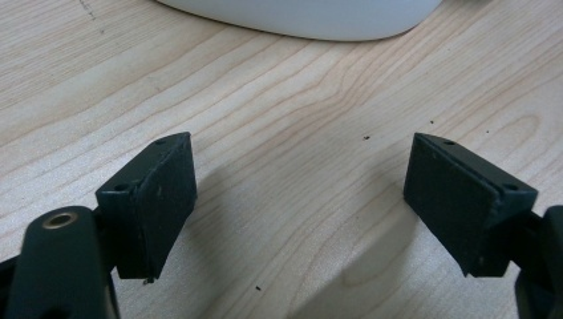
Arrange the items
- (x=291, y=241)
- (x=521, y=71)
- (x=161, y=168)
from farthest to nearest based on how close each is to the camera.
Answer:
1. (x=521, y=71)
2. (x=291, y=241)
3. (x=161, y=168)

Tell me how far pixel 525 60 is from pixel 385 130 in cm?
7.9

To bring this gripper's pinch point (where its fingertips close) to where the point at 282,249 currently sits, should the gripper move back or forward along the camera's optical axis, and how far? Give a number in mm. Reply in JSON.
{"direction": "back", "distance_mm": 18}

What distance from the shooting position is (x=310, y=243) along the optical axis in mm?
95

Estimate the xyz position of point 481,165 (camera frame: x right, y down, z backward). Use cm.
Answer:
(4.8, 0.2, -6.9)

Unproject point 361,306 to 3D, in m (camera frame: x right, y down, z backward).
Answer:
(0.025, 0.045, -0.087)

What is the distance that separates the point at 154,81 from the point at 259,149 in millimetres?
56

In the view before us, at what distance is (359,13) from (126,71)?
102mm

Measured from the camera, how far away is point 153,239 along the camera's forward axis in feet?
0.230

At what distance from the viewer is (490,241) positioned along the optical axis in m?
0.063

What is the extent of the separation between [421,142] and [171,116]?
0.091m

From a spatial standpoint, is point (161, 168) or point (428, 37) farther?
point (428, 37)

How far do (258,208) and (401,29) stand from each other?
0.103 m

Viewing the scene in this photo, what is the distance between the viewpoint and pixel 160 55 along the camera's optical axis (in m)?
0.128

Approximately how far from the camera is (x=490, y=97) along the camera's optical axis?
4.74 inches

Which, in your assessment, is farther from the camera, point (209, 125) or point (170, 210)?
point (209, 125)

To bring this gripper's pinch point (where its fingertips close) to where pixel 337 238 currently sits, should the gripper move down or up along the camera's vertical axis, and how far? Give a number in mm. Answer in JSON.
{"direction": "down", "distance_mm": 20}

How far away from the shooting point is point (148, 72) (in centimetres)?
12.4

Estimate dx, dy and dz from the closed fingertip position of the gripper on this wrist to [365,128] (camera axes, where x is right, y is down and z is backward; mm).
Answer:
(23, -19, -1)

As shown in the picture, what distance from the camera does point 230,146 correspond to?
0.360ft

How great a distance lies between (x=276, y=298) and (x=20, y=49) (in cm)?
15.3

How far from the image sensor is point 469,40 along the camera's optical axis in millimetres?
134

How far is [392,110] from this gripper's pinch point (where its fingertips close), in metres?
0.044

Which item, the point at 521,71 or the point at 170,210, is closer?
the point at 170,210

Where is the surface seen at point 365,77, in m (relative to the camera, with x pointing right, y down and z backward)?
(0.037, -0.035, -0.124)

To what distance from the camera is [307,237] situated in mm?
96

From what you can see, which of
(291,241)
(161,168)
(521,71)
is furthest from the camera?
(521,71)
